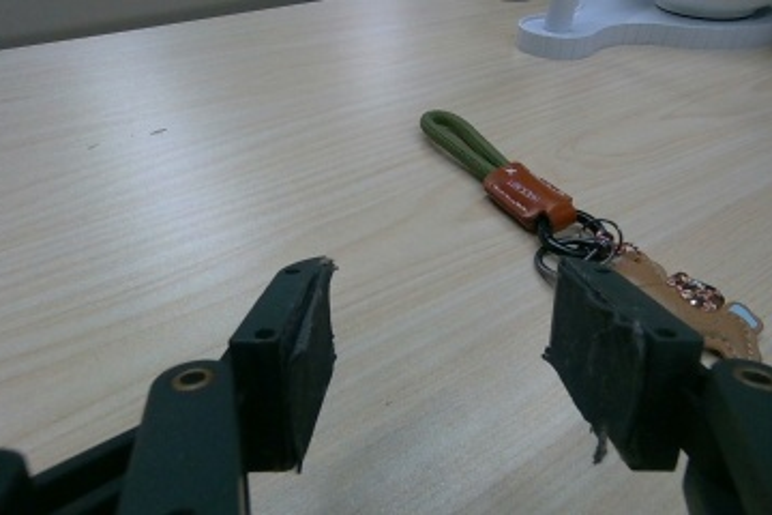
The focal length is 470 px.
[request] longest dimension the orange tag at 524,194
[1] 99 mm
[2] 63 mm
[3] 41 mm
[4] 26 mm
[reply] 3
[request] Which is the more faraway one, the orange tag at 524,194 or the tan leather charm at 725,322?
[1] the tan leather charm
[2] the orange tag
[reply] 2
